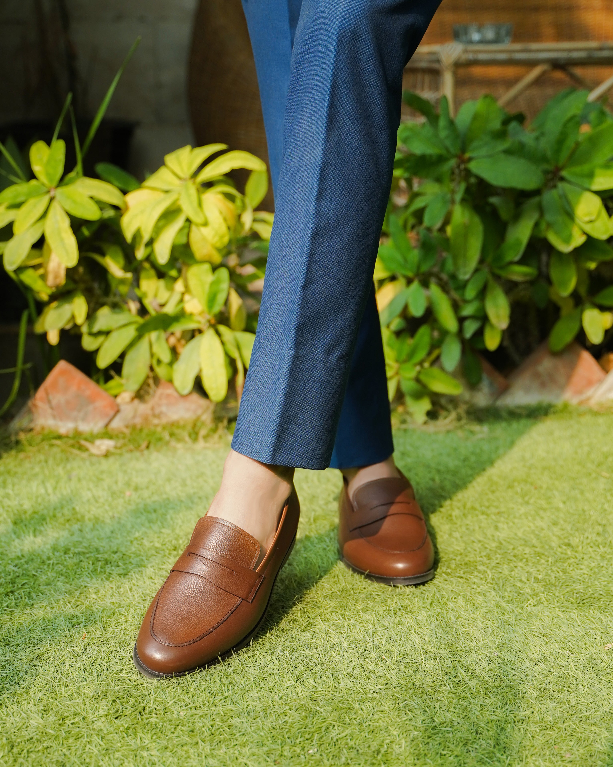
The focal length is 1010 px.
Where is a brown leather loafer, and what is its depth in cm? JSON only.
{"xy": [212, 597], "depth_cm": 91.2}
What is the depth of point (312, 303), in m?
0.892
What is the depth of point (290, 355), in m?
0.896
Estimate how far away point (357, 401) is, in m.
1.114
